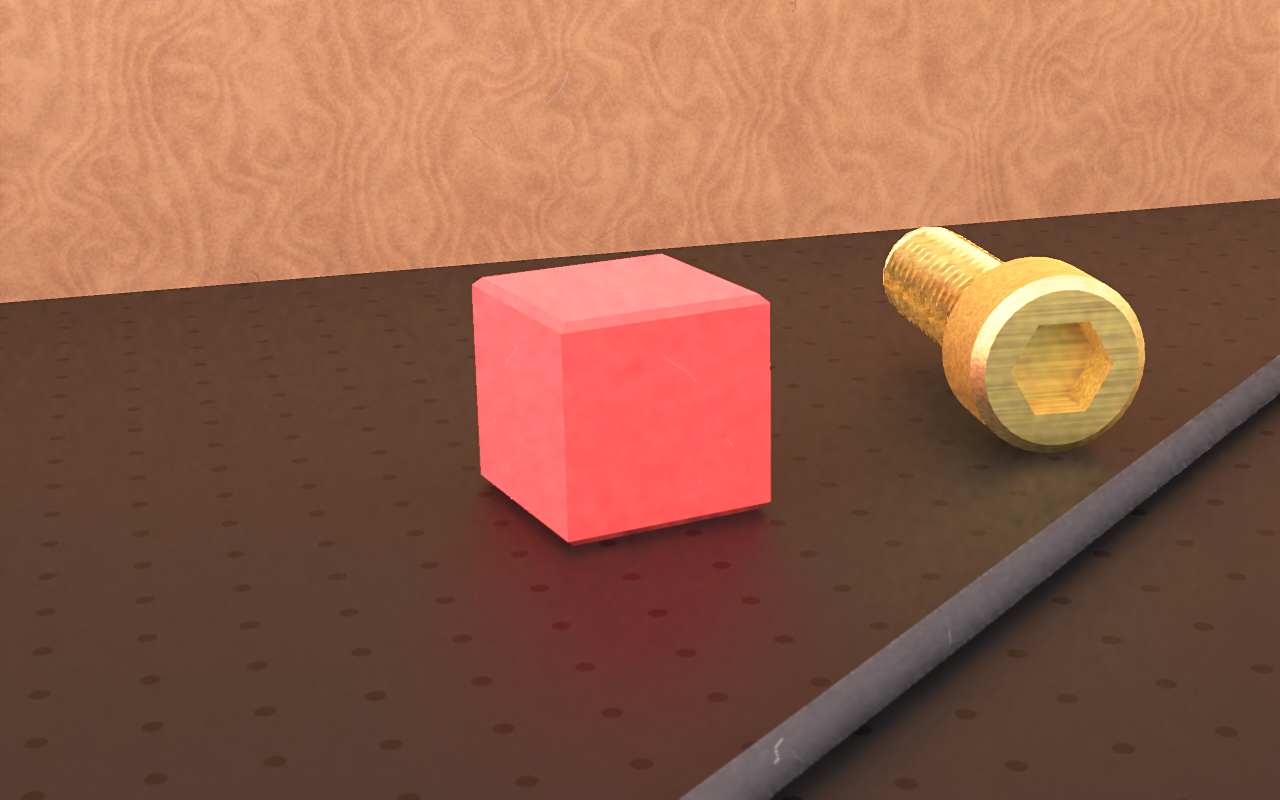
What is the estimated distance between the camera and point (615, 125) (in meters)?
0.462

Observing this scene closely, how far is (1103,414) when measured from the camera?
1.032 ft

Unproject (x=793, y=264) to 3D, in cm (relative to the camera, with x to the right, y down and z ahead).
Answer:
(3.7, -3.3, 45.5)

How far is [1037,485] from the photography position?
30.2cm

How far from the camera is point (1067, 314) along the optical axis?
0.308 metres

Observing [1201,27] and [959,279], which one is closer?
[959,279]

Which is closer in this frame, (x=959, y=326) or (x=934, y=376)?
(x=959, y=326)

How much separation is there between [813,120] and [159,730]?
0.292 meters

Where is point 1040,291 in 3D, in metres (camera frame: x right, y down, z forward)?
(0.066, -0.018, 0.307)

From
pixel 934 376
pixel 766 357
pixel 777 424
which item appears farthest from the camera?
pixel 934 376

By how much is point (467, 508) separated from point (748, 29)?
207mm

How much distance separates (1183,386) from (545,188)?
0.175 meters

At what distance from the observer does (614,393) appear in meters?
0.276

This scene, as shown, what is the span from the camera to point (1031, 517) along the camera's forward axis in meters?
0.289

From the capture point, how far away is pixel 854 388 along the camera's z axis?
0.355 meters

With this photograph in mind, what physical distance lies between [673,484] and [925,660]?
64mm

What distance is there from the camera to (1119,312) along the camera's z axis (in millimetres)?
310

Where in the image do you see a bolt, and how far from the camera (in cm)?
(1020,338), 30.8 cm
